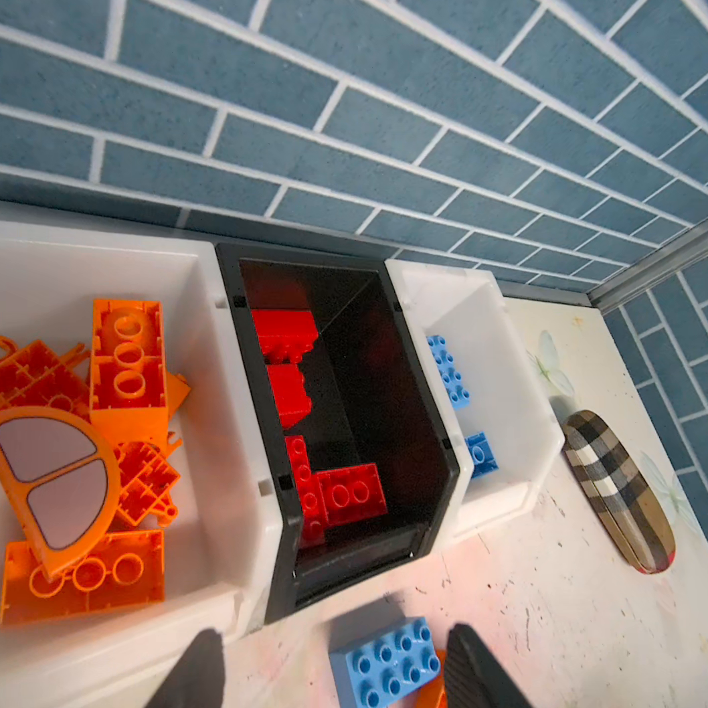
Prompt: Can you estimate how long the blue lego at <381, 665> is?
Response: Roughly 7 cm

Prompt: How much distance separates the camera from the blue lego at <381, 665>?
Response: Roughly 26 cm

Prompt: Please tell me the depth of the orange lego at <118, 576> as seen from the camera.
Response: Roughly 21 cm

